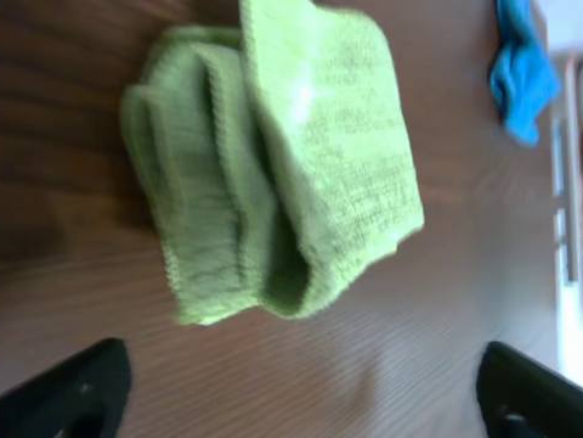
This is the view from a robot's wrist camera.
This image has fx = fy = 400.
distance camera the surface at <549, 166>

29.3 inches

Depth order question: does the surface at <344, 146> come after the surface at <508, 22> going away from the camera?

no

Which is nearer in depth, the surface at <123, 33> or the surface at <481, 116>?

the surface at <123, 33>

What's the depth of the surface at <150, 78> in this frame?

5.8 inches

